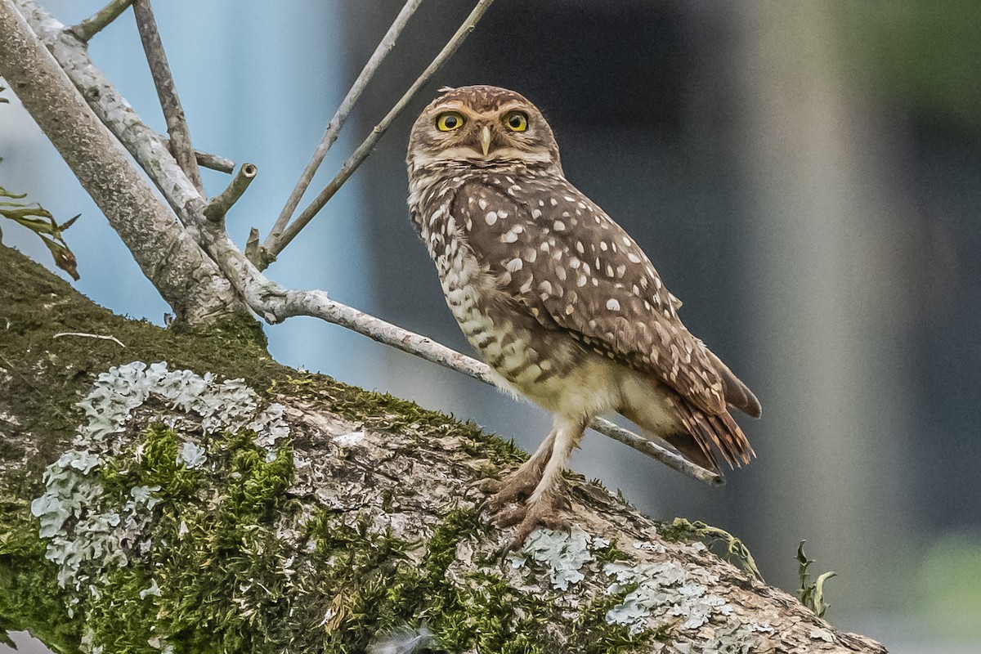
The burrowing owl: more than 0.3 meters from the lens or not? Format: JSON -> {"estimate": true}
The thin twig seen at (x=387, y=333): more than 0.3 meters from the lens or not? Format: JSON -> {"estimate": true}
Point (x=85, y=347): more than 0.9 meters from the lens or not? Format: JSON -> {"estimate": false}
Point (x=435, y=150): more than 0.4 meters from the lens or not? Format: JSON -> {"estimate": true}
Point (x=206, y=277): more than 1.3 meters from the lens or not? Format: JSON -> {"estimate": false}
